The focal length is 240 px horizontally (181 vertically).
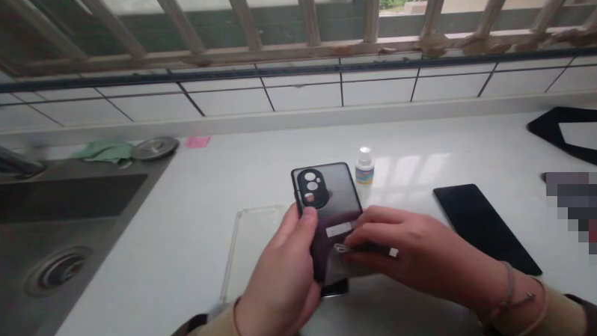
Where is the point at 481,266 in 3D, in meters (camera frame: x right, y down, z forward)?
(0.167, 0.119, 0.216)

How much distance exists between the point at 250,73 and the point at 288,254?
383 millimetres

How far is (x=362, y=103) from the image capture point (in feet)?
1.55

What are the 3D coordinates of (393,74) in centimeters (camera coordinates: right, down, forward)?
(17.9, -23.5, 39.9)

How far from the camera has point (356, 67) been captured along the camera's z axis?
1.287ft

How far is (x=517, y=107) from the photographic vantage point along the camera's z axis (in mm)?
422

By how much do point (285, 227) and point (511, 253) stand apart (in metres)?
0.29

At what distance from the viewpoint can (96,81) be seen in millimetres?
467

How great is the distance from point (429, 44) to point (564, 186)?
0.38 metres

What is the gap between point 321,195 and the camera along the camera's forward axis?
0.30 m

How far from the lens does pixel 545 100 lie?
1.338 feet

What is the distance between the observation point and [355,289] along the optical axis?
0.32 meters

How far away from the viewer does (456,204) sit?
0.35m

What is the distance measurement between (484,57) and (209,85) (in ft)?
1.70

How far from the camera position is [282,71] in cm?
41.1

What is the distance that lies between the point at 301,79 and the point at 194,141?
0.30 metres

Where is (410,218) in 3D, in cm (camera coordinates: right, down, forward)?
(11.7, 6.9, 24.7)
